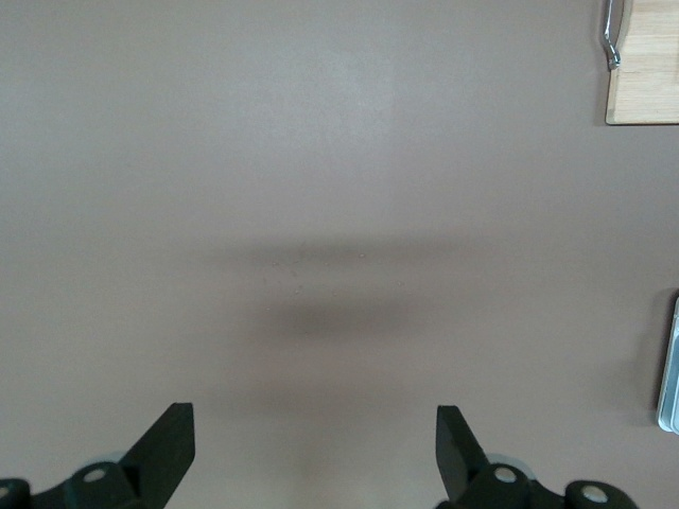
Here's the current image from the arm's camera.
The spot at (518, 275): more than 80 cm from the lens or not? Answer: no
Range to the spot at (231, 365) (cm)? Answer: 55.3 cm
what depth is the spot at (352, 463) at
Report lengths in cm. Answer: 59.0 cm
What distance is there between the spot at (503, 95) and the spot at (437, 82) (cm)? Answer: 7.9 cm
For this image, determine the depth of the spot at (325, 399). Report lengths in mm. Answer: 565 mm
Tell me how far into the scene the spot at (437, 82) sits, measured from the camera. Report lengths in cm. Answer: 47.0 cm
